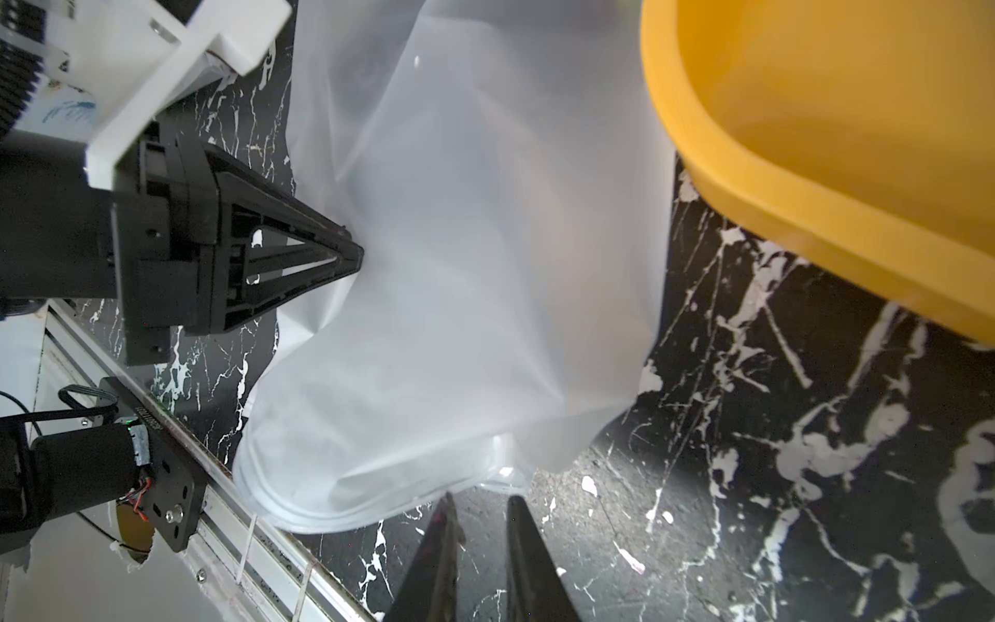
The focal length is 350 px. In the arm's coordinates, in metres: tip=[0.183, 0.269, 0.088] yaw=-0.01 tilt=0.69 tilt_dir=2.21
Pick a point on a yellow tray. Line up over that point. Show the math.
Yellow tray: pixel (827, 104)
Where the gripper would land: (557, 443)
Offset right in the picture ≈ 0.098 m
Offset up in the picture ≈ 0.120 m
Picture right, in the arm's axes = (cos(yaw), sin(yaw)) = (cos(-0.01), sin(-0.01)) = (1.000, -0.010)
Picture up, in the arm's axes = (-sin(yaw), cos(yaw)) = (0.010, 1.000)
Move = offset right × picture right + offset up × picture up = 0.098 × (1.000, -0.010) + 0.120 × (0.010, 1.000) = (0.099, 0.119) m
Target = tip + move = (0.183, 0.269) + (0.099, 0.119) = (0.282, 0.388) m
Distance to move = √(0.099² + 0.119²) = 0.155 m
Lined up before the move (within 0.02 m)? 0.155 ≥ 0.02, so no
